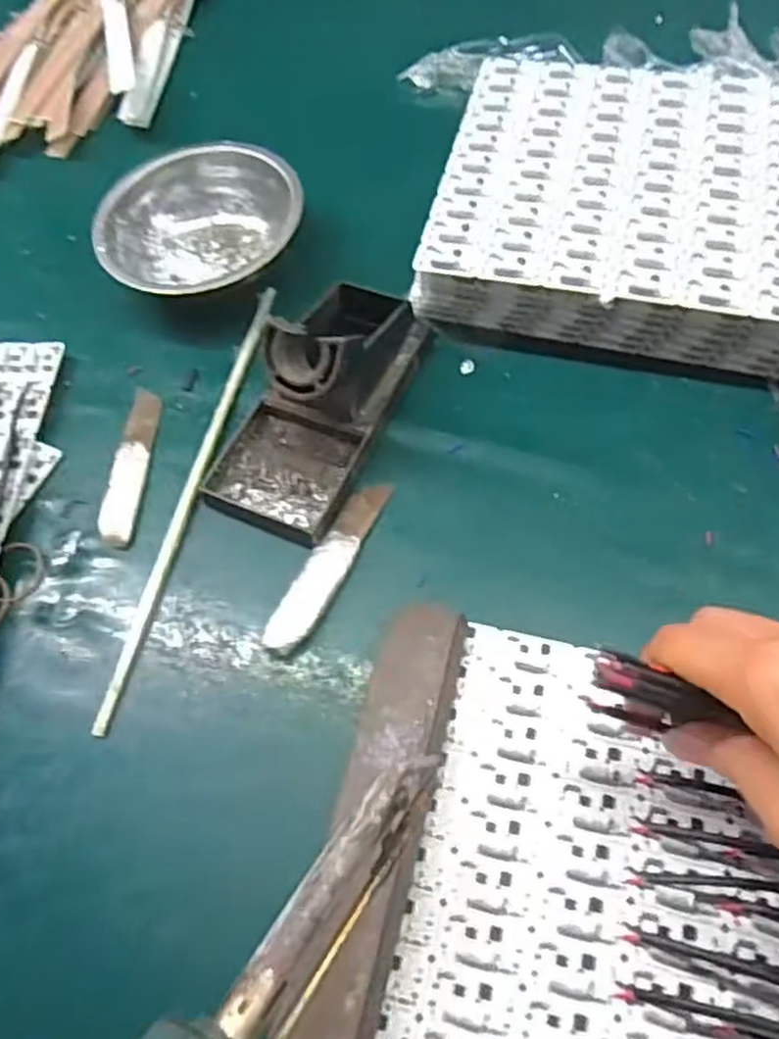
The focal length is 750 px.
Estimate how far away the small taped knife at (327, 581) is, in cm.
37.4
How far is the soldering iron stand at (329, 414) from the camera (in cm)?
39.3
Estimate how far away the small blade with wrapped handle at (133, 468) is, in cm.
41.9
